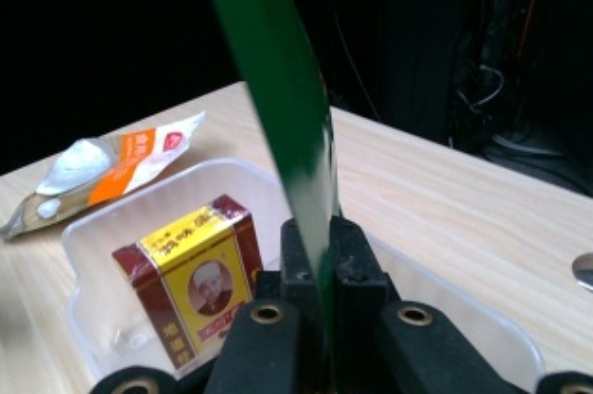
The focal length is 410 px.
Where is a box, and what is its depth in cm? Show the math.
Location: (192, 266)
Edge pixels: (146, 312), (258, 254)
Apparent span = √((258 − 146)² + (312 − 254)²) = 126 px
Physical span ≈ 5.6 cm
Distance from the camera = focal length × physical span ÷ apparent span = 410 × 5.6 ÷ 126 = 18.2 cm
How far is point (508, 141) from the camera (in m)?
1.609
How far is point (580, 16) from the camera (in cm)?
124.8
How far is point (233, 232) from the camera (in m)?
0.179
